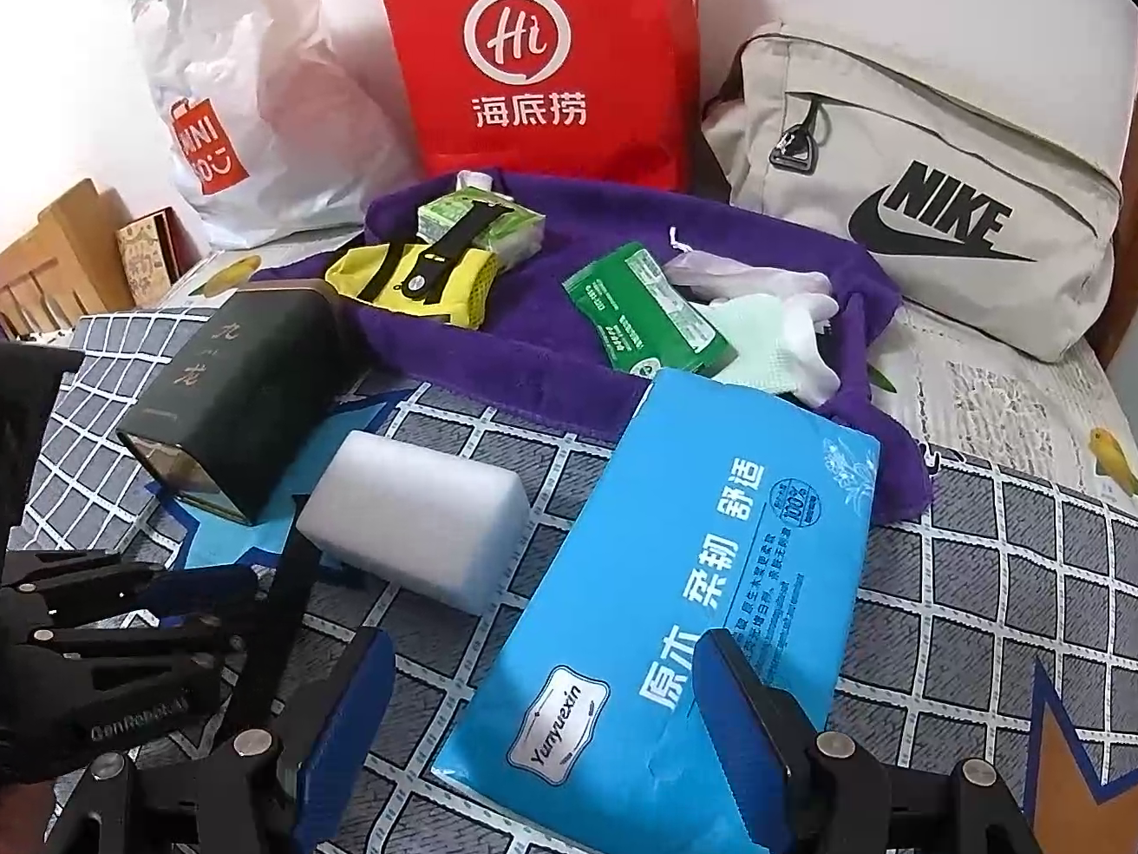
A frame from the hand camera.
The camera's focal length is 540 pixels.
Pushing the white sponge block seen at <438, 524> to the red paper bag seen at <583, 97> moves it, in depth from the camera, farther
The side of the image the white sponge block seen at <438, 524> must move toward to reach the beige Nike backpack seen at <809, 153> is the right.
If the purple cloth seen at <534, 360> were picked up and set down at the beige Nike backpack seen at <809, 153>, it would have traveled across the image to the right.
The horizontal direction the red paper bag seen at <583, 97> must move in the image to reach the beige Nike backpack seen at <809, 153> is right.
The vertical direction in the picture that takes the red paper bag seen at <583, 97> to the purple cloth seen at <534, 360> is down.
The white sponge block seen at <438, 524> is the target; the vertical direction the purple cloth seen at <534, 360> needs to travel in the image is down.
